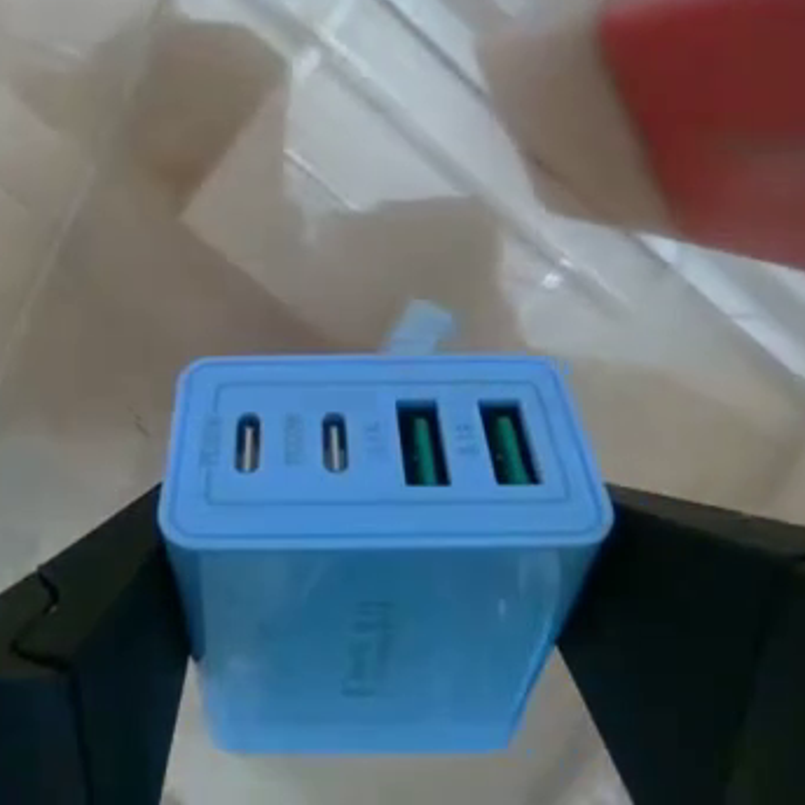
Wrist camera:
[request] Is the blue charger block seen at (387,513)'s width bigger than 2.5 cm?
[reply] yes
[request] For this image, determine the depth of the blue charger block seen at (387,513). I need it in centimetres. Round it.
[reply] The blue charger block seen at (387,513) sits about 7 cm away.
